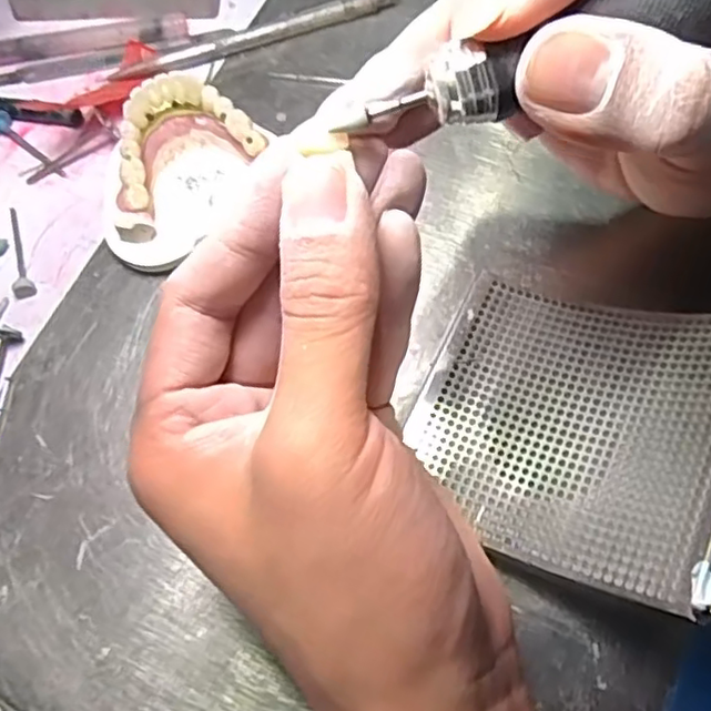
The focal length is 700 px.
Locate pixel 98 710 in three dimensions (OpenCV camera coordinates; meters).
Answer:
(-0.087, 0.120, 0.234)

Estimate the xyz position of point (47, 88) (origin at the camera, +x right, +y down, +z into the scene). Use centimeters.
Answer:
(-14.2, -12.3, 32.1)

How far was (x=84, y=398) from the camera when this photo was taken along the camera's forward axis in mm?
272

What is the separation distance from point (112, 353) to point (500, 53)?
0.647 feet

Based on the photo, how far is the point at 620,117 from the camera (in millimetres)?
135

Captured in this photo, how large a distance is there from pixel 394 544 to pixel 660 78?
101 mm

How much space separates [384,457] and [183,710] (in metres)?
0.150

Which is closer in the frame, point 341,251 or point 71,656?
point 341,251

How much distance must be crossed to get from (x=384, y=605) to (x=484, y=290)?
0.162m

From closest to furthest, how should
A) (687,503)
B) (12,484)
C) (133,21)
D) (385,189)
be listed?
(385,189)
(687,503)
(12,484)
(133,21)

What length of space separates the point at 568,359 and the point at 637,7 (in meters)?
0.137

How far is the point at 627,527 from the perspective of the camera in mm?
213

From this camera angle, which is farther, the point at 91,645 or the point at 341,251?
the point at 91,645

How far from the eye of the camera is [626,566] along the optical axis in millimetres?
206

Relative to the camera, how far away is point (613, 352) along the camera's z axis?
9.70 inches

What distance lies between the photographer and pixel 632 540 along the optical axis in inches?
8.25

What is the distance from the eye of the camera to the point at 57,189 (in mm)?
307

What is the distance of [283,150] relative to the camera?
0.503ft

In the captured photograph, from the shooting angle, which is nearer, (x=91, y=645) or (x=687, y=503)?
(x=687, y=503)

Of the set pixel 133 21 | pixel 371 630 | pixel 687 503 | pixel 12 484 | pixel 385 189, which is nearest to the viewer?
pixel 371 630

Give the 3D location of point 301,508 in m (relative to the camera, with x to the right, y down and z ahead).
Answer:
(-0.010, 0.030, 0.134)

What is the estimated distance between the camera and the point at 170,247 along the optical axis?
282 mm

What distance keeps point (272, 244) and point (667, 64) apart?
0.282 feet
